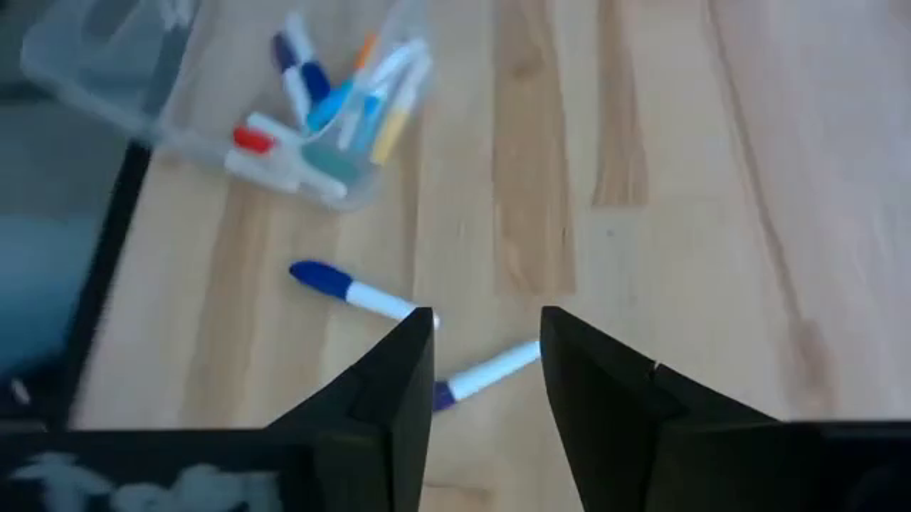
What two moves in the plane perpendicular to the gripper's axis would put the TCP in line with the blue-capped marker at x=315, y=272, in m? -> Left by 0.086 meters / down by 0.043 meters
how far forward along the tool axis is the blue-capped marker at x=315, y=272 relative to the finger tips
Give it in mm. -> About 138 millimeters
